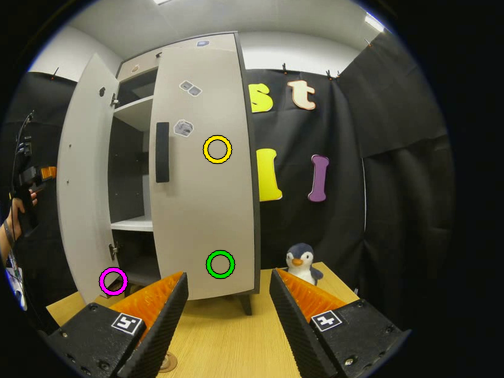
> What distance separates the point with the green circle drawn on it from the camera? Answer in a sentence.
Along the camera's viewing axis, the point with the green circle drawn on it is 15.5 in out.
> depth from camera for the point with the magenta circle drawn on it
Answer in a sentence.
In this image, the depth of the point with the magenta circle drawn on it is roughly 18.0 in.
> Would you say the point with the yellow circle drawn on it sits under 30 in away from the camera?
yep
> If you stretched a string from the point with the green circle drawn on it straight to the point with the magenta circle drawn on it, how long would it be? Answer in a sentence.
Measured in 3D, the distance from the point with the green circle drawn on it to the point with the magenta circle drawn on it is 19.3 in.
